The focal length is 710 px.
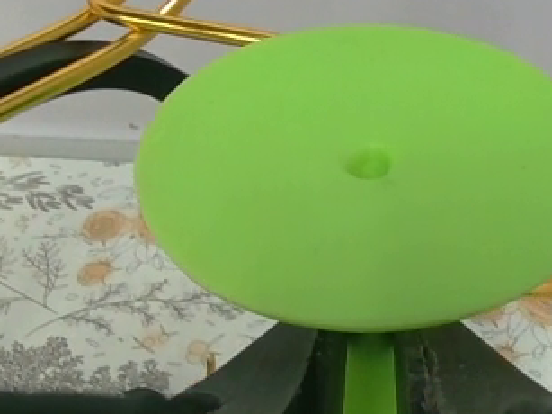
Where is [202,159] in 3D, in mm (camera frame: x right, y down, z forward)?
(-11, -7, 109)

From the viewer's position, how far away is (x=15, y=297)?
467 mm

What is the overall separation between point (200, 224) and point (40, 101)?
8.0 centimetres

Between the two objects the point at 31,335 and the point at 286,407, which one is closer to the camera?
the point at 286,407

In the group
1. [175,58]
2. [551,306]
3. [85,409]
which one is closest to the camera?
[85,409]

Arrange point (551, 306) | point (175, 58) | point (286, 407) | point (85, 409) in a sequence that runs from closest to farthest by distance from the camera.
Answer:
point (85, 409) < point (286, 407) < point (551, 306) < point (175, 58)

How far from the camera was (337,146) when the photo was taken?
0.362ft

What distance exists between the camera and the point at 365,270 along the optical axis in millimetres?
93

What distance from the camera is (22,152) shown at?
560mm

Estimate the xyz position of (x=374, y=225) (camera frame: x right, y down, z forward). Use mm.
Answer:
(14, 3, 98)

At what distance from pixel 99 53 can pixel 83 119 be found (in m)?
0.413

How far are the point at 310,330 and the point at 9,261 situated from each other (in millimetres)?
423

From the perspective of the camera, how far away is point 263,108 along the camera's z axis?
0.387ft

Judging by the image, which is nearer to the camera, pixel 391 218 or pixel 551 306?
pixel 391 218

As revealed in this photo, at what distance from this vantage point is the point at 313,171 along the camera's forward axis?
0.106 metres

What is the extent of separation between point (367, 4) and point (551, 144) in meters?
0.360

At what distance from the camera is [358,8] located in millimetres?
450

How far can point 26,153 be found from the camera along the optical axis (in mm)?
558

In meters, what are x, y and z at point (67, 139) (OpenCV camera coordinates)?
(-0.157, -0.052, 0.565)

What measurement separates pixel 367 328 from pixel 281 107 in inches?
1.81

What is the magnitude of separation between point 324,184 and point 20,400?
0.071 metres

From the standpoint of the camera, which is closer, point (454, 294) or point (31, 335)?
point (454, 294)

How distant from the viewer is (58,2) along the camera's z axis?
48.5cm
